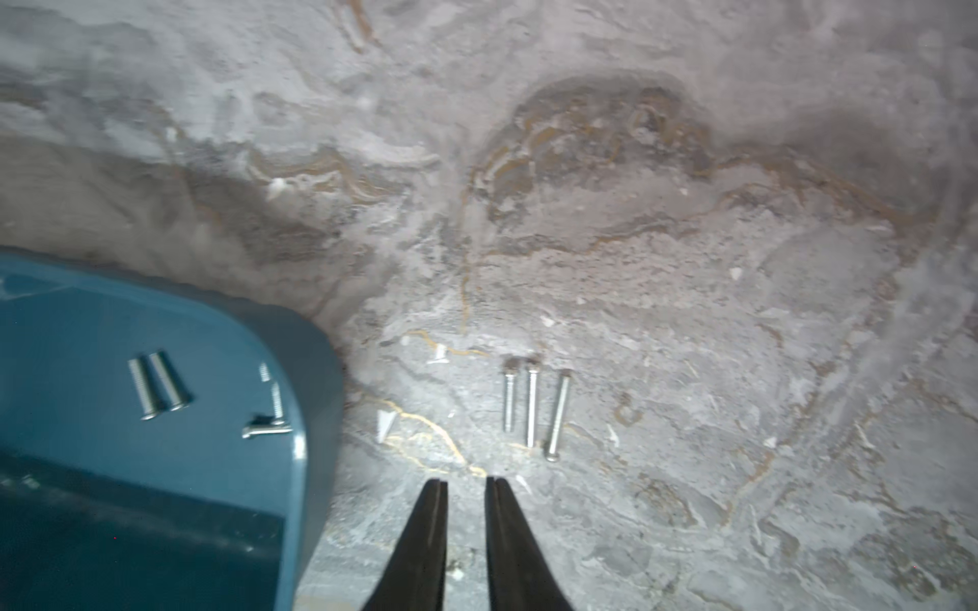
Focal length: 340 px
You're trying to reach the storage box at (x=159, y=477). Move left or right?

left

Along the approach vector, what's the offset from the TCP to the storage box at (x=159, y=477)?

about 7.4 centimeters

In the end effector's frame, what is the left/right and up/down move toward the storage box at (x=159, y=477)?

left by 18.6 centimeters / down by 8.9 centimeters

